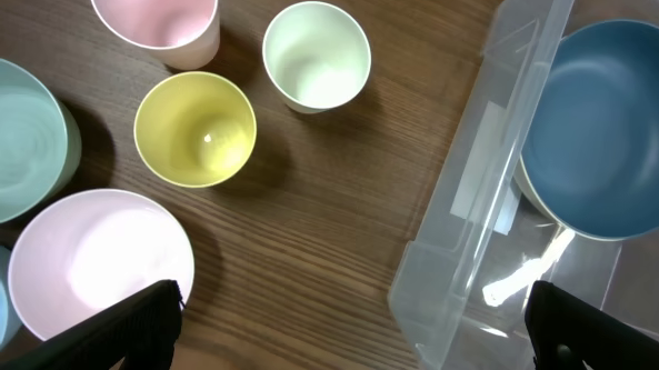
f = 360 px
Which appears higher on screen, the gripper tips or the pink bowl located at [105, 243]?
the pink bowl located at [105, 243]
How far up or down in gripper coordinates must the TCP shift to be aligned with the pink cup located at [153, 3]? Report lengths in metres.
0.07 up
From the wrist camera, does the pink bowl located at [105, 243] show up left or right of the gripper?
left
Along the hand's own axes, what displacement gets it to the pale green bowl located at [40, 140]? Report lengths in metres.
0.25 left, 0.03 down, 0.20 forward
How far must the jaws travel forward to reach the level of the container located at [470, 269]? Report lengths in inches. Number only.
4
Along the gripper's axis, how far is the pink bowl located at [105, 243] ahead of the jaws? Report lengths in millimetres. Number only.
167
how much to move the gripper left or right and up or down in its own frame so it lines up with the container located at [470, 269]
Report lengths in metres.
0.07 right, 0.08 down
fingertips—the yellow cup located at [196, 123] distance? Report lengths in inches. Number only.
10
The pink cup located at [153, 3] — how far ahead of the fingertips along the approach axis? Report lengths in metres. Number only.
0.25
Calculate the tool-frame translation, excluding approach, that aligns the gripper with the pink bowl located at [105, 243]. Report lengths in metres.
0.21 left, 0.11 down
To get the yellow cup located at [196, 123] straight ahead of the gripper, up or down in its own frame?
down
